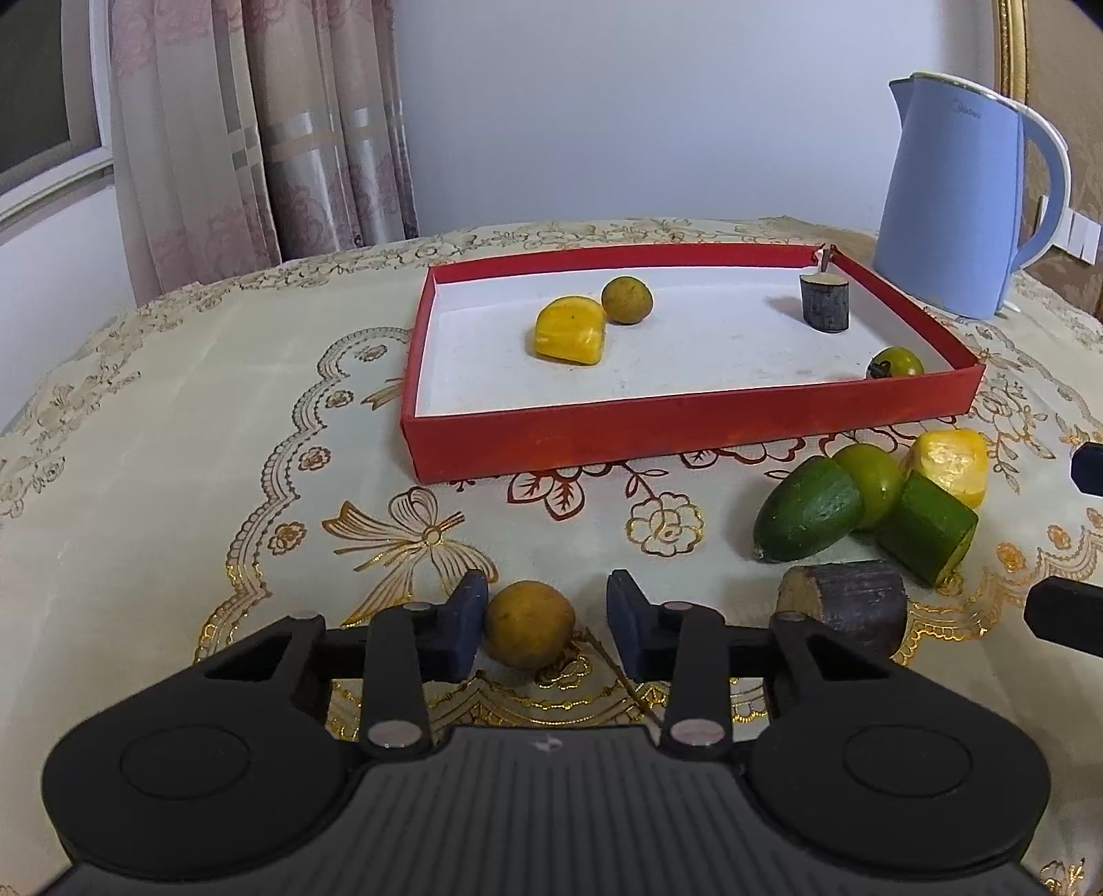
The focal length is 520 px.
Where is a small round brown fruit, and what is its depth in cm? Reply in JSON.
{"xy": [529, 624], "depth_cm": 14.2}
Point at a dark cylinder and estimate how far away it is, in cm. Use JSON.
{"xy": [824, 304], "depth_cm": 29.6}
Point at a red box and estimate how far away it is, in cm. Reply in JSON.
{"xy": [683, 428], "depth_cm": 21.0}
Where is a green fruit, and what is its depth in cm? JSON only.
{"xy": [895, 364], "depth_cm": 22.1}
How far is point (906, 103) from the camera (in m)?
0.315
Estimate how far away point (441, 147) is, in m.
1.048
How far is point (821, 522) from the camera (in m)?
0.163
